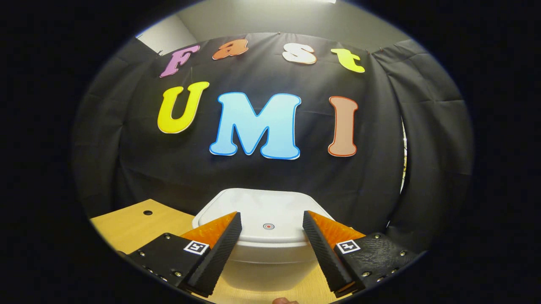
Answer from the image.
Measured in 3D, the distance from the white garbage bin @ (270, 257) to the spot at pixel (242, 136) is 45 cm.
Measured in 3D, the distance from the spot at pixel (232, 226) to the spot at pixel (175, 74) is 93 cm.
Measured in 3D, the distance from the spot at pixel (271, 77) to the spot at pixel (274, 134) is 32 cm.
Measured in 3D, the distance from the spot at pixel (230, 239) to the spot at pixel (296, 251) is 8 cm.
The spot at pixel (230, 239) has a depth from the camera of 10 cm.
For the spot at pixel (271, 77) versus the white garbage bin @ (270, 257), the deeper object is the spot at pixel (271, 77).
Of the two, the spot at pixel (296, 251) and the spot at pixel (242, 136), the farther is the spot at pixel (242, 136).
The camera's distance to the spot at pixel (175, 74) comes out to 50 cm.
